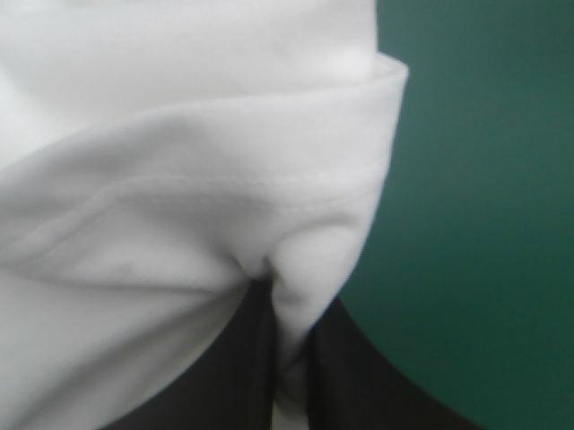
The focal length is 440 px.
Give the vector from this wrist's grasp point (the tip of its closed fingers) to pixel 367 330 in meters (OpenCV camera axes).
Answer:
(0.029, 0.019, 0.046)

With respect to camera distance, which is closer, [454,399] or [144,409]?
[144,409]

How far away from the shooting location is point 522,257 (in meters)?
0.173

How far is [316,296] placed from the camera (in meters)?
0.105

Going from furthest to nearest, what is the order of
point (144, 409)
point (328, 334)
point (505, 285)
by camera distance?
point (505, 285)
point (328, 334)
point (144, 409)

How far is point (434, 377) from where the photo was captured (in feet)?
0.579

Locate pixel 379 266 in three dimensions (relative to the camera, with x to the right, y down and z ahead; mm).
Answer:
(35, 27, 165)

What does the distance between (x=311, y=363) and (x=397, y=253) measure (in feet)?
0.270

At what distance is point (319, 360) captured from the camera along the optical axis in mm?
82

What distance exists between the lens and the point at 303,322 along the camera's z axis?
0.327 ft

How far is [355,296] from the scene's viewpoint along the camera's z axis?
0.542 ft

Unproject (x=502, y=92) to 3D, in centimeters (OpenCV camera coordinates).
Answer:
(7.7, -3.6, 16.0)

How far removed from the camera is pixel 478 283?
6.77 inches

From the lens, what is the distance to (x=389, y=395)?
0.069m

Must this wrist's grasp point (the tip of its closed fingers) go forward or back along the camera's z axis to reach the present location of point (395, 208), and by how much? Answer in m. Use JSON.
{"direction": "forward", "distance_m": 0.039}

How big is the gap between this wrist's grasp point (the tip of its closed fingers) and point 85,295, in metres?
0.060

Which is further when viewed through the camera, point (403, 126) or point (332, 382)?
point (403, 126)

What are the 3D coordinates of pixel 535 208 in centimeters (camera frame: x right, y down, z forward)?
(9.5, 0.5, 17.0)

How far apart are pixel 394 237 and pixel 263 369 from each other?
9.7 centimetres

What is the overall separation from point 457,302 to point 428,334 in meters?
0.017

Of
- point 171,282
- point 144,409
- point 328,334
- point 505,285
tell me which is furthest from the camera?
point 505,285

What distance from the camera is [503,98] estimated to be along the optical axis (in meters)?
0.160

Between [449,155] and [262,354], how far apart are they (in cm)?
11.1

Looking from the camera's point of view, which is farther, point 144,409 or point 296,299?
point 296,299

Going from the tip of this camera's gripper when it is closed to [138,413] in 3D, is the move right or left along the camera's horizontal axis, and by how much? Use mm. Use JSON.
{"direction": "left", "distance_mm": 22}
